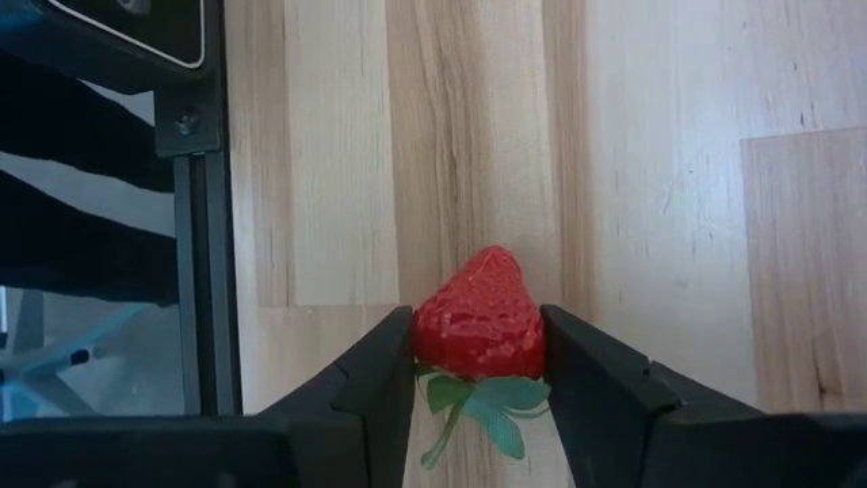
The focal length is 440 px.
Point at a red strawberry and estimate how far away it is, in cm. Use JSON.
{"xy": [480, 332], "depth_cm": 9.0}
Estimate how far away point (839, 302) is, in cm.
9.9
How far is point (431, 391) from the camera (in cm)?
9.6
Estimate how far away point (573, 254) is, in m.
0.113
